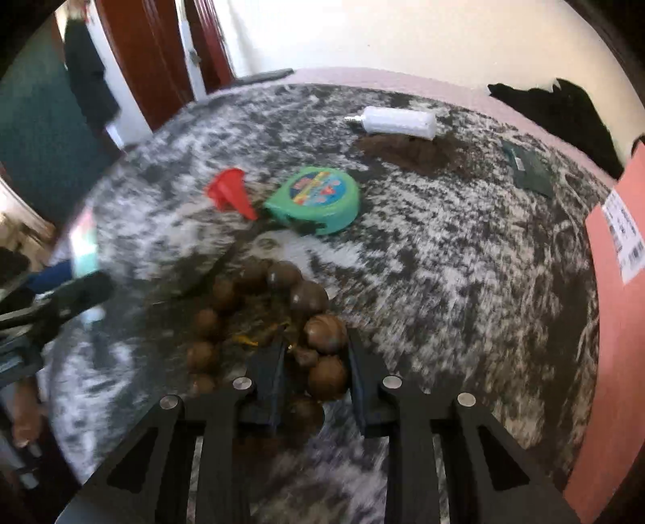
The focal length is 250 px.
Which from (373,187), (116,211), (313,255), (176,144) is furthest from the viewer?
(176,144)

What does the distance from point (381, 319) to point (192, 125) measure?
1.377ft

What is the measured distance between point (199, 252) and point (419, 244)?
15.9cm

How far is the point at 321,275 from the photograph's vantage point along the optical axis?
0.15 metres

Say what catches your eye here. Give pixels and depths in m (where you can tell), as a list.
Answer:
- green tape measure (319, 198): 0.155 m
- white screw-base bulb (399, 121): 0.192 m
- brown bead bracelet (282, 278)
- dark green packet (528, 169)
- pink box (617, 282)

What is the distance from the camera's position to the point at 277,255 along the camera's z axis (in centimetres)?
16.3

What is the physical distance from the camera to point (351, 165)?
7.94 inches

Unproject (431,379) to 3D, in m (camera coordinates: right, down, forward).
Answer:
(0.061, 0.056, 0.112)

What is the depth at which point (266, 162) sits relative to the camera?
0.722 feet

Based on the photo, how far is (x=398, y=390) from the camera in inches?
2.88

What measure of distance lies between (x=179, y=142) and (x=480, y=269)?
0.41 m

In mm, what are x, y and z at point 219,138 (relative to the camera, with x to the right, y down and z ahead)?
(-126, -176, 270)

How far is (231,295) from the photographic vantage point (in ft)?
0.45

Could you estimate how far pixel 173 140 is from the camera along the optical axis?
310 mm

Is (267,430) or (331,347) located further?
(331,347)

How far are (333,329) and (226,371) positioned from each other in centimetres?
6.9

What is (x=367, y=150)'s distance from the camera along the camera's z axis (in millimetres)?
210
